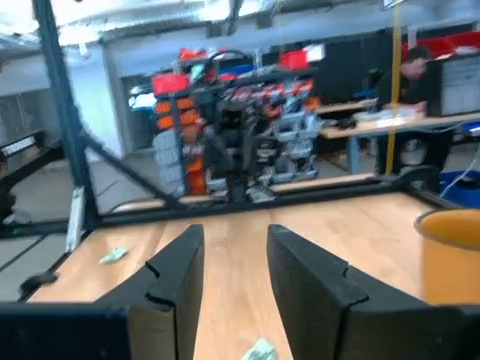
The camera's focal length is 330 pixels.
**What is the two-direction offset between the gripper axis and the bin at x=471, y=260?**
right by 238 millimetres / down by 117 millimetres

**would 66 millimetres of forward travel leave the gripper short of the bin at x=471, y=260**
yes

